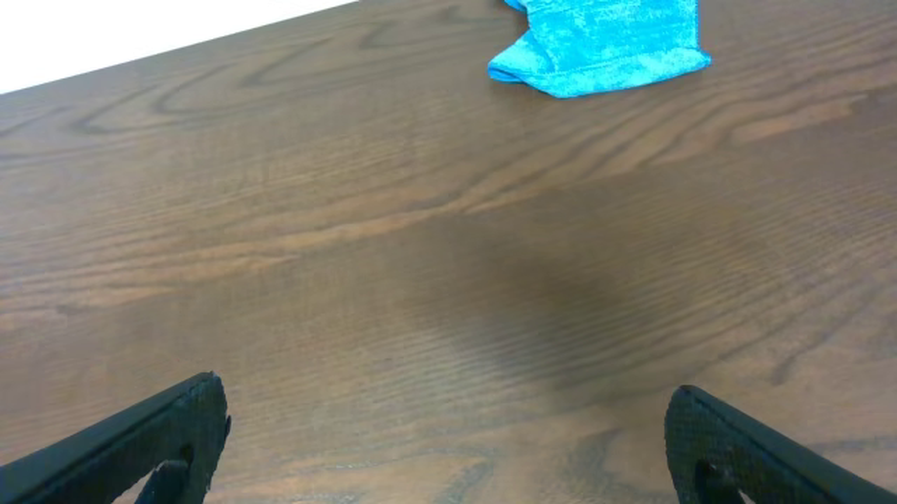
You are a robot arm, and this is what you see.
In the wrist view, how should the gripper be shifted to sit in line with the fabric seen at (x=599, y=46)? Give it in inches. Just the number. Positive means left and down.
(-5.5, -2.7)

How far must the jaws travel forward to reach the level of the fabric? Give it in inches. Just the number.
15.3

